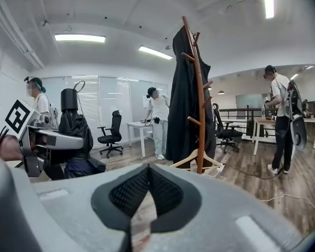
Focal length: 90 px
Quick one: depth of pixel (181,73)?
From where the picture was taken, pixel (181,73) is about 563 millimetres away.

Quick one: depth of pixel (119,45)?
From where the picture was taken, pixel (119,45) is about 2445 millimetres away.

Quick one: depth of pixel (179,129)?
From where the picture was taken, pixel (179,129) is about 614 millimetres away.

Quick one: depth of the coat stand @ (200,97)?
From where the picture was taken, the coat stand @ (200,97) is about 510 millimetres away.

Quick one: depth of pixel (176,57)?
From where the picture was taken, pixel (176,57) is about 593 millimetres away.

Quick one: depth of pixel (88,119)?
From where the picture was taken, pixel (88,119) is about 2571 millimetres away.

